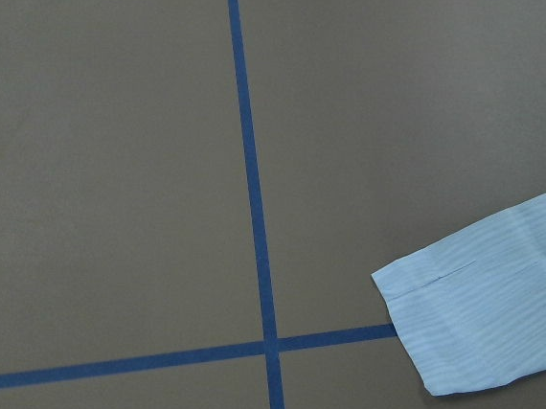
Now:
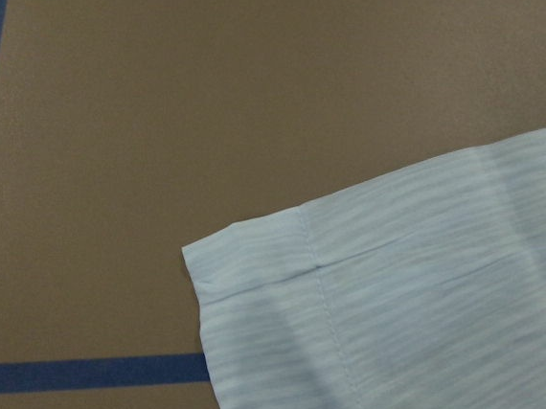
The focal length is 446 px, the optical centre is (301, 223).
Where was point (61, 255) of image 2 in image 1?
[317, 282]
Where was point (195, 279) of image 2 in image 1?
[381, 288]
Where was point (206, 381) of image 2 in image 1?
[394, 336]
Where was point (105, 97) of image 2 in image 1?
[319, 202]
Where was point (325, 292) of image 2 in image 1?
[445, 289]
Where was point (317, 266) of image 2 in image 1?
[439, 277]
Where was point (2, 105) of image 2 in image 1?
[271, 212]
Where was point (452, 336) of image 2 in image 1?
[511, 305]
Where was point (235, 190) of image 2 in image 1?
[392, 243]
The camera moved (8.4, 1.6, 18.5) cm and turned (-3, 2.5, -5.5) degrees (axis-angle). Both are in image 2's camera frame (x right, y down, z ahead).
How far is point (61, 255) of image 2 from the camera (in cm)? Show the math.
In image 1: (317, 282)
Lens distortion: small
With the camera's turn undone = (317, 282) rotated by (3, -2.5, 5.5) degrees = (293, 259)
Shift in x = 293 - 61 = 232 px
Pixels from centre = 293 - 301 = -8 px
Depth = (focal length · move right - pixels from centre · move ahead) / shift = (446 · 8.4 - (-8) · 18.5) / 232 = (3746.4 - (-148)) / 232 = 3894.4 / 232 = 16.8 cm
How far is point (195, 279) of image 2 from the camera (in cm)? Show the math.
In image 1: (381, 288)
Lens distortion: small
With the camera's turn undone = (381, 288) rotated by (3, -2.5, 5.5) degrees = (355, 270)
Shift in x = 355 - 195 = 160 px
Pixels from centre = 355 - 301 = 54 px
Depth = (focal length · move right - pixels from centre · move ahead) / shift = (446 · 8.4 - 54 · 18.5) / 160 = (3746.4 - 999) / 160 = 2747.4 / 160 = 17.2 cm
